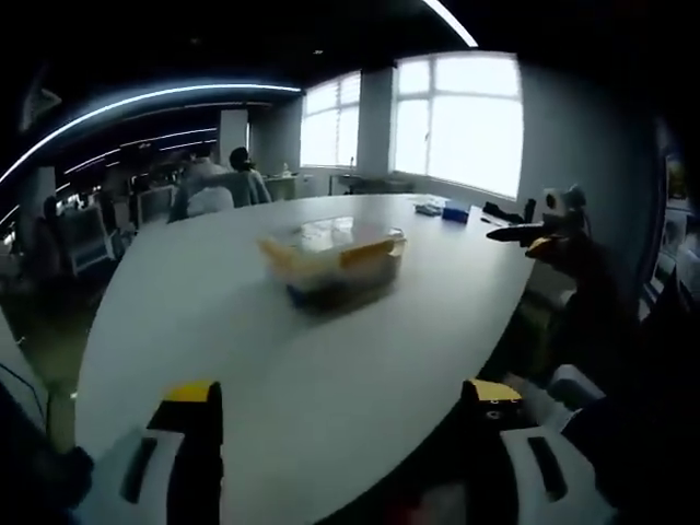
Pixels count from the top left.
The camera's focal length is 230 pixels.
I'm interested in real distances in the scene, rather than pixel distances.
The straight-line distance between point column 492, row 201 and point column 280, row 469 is 244 centimeters.
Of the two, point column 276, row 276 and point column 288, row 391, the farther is point column 276, row 276.
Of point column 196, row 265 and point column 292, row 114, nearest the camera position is point column 196, row 265.
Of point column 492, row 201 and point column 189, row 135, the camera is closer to point column 492, row 201.
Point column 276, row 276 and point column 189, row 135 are 625 centimeters apart.
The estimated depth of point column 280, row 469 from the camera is 14 centimeters.
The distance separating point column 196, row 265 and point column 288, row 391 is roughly 42 centimeters.
